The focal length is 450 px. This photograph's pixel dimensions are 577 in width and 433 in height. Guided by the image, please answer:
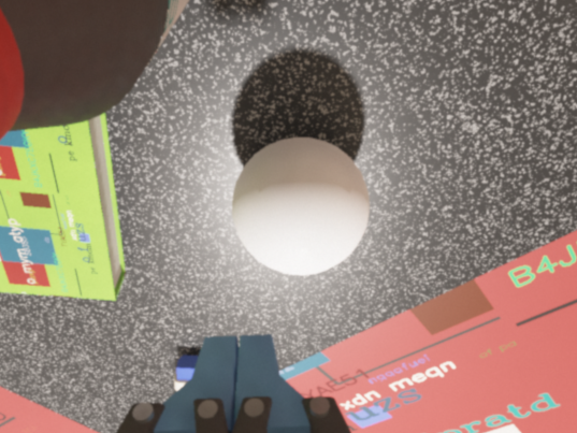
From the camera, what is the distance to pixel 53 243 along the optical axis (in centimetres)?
20.6

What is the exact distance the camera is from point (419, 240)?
0.784 feet

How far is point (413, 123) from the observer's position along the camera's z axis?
19.9 centimetres

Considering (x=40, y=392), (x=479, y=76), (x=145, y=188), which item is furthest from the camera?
(x=40, y=392)

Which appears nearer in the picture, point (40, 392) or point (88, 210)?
point (88, 210)

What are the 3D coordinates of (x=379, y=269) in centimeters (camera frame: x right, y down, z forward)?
(5.1, 2.9, 25.1)

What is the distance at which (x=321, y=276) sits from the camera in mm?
253

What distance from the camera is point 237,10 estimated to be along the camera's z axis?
6.66 inches

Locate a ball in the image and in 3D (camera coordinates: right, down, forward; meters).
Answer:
(300, 205), at (0.004, -0.004, 0.160)

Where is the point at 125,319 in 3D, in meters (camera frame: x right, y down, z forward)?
(-0.100, 0.063, 0.271)

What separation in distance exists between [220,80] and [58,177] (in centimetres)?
7.9

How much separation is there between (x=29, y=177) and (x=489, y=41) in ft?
0.631

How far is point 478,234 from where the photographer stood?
23.8 centimetres

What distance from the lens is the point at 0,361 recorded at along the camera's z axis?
293 millimetres

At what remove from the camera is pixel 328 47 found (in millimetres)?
178

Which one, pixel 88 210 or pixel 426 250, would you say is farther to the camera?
pixel 426 250

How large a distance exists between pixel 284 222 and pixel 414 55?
86mm

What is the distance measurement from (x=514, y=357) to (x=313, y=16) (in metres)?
0.258
